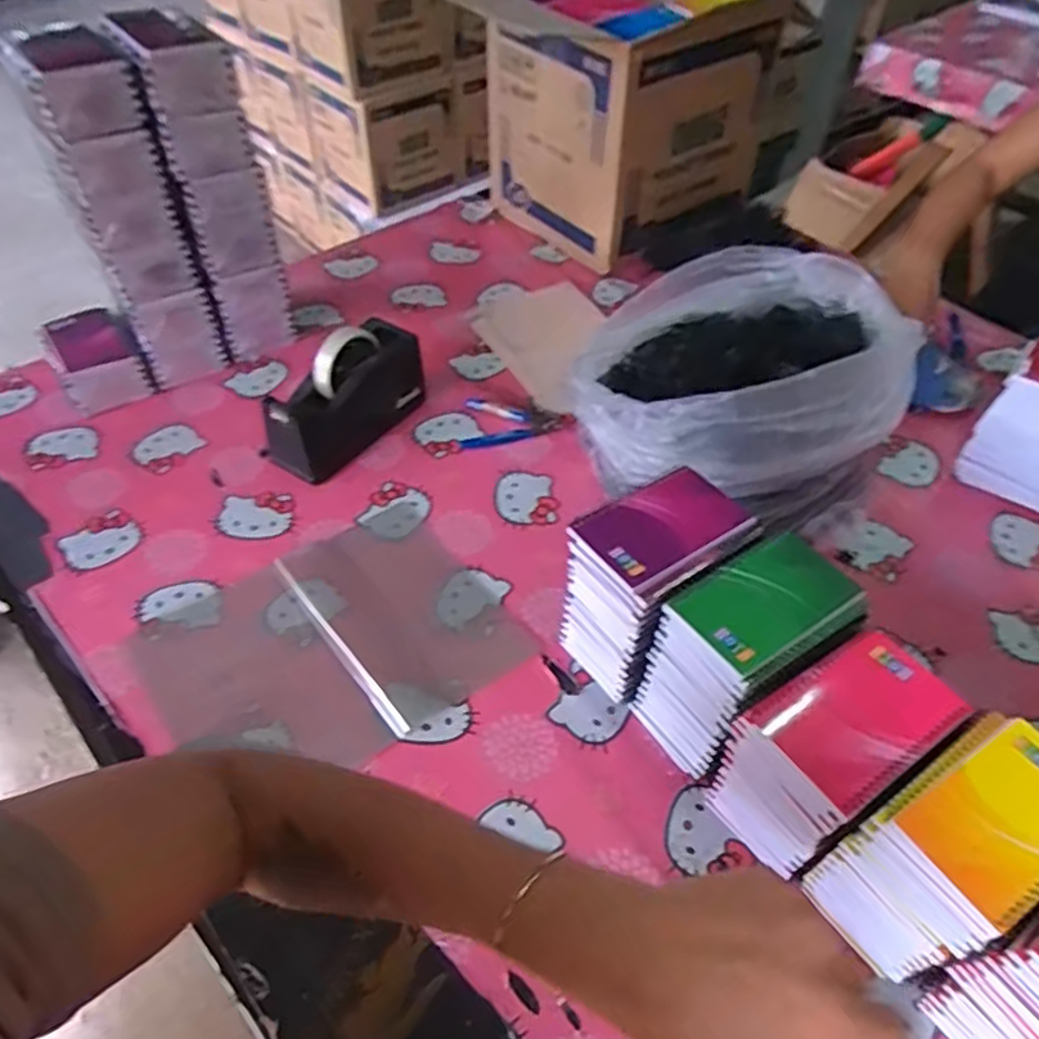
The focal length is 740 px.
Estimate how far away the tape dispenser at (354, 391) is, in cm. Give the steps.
Edges: (270, 459), (415, 336)
Real size ~ 21.7 cm
Size in pixels = sqrt((415 - 270)**2 + (459 - 336)**2) = 190 px
Depth = focal length * real size / size in pixels = 740 * 21.7 / 190 = 84.5 cm
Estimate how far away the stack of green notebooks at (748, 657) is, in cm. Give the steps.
Edges: (645, 729), (823, 556)
Real size ~ 20.4 cm
Size in pixels = sqrt((823 - 645)**2 + (729 - 556)**2) = 248 px
Depth = focal length * real size / size in pixels = 740 * 20.4 / 248 = 60.9 cm
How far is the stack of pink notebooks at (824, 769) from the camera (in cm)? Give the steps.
Edges: (731, 834), (923, 661)
Real size ~ 19.5 cm
Size in pixels = sqrt((923 - 731)**2 + (834 - 661)**2) = 258 px
Depth = focal length * real size / size in pixels = 740 * 19.5 / 258 = 55.9 cm
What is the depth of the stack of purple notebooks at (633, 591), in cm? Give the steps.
Edges: (705, 479), (568, 654)
Real size ~ 19.6 cm
Size in pixels = sqrt((705 - 568)**2 + (654 - 479)**2) = 222 px
Depth = focal length * real size / size in pixels = 740 * 19.6 / 222 = 65.3 cm
